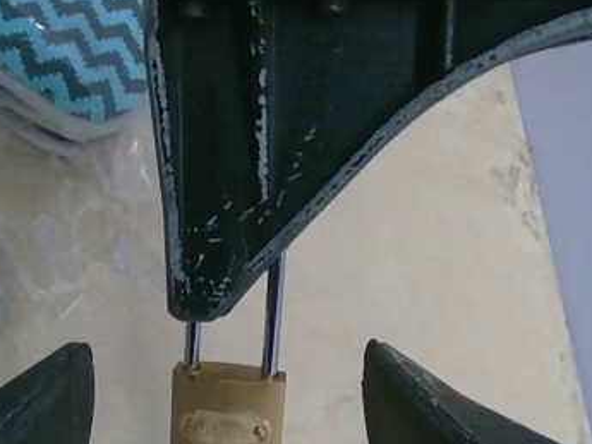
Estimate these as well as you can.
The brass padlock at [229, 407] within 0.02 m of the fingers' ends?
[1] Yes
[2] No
[2] No

